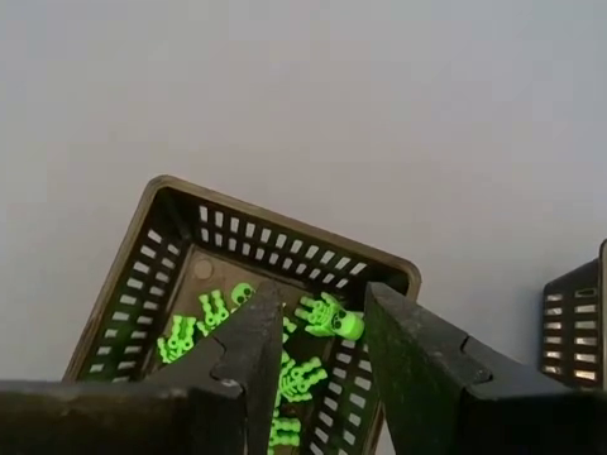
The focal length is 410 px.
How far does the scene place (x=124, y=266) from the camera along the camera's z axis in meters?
0.144

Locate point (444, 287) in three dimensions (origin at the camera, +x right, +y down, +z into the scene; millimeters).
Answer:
(72, 31, 218)

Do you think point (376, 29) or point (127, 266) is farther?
point (376, 29)

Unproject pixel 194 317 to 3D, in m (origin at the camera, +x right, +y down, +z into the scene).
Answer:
(-0.052, 0.043, 0.191)

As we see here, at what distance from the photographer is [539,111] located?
25.1 centimetres

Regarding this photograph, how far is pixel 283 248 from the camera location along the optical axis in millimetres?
175

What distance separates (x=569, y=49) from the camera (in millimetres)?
264

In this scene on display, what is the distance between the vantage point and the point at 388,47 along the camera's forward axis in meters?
0.245

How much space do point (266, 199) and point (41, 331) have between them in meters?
0.126

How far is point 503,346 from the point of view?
216mm

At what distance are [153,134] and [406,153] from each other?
138mm

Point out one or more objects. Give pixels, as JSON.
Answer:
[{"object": "black mesh tray", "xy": [158, 240]}]

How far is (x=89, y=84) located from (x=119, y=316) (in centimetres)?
13.5

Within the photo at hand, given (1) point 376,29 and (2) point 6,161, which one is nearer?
(2) point 6,161

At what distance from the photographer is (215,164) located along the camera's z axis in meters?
0.213

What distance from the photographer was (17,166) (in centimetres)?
19.7

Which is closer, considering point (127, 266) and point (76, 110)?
point (127, 266)

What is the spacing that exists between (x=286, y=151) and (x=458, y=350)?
0.168 metres
